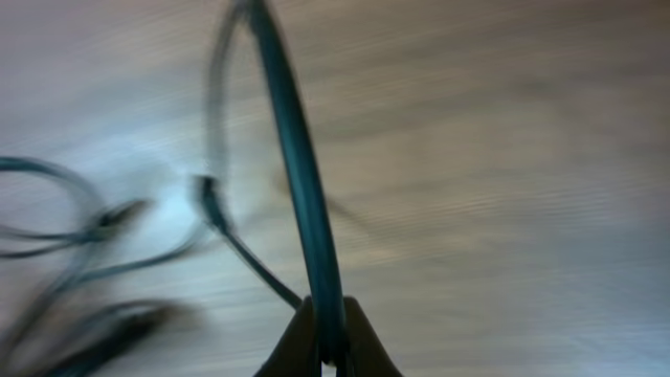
Point (x=584, y=235) and point (x=146, y=124) differ in depth, and the closer of them is point (x=584, y=235).
Point (x=59, y=291) and point (x=456, y=141) differ in depth, and the closer of them is point (x=456, y=141).
The distance from the camera to point (x=319, y=140) is 276 millimetres.
Point (x=247, y=263) appears at a camera distance of 286 millimetres.
The direct distance between point (x=59, y=291) and point (x=146, y=124) works out to 182 millimetres.
As far as I can tell, point (x=553, y=320) is 243 millimetres from the camera.
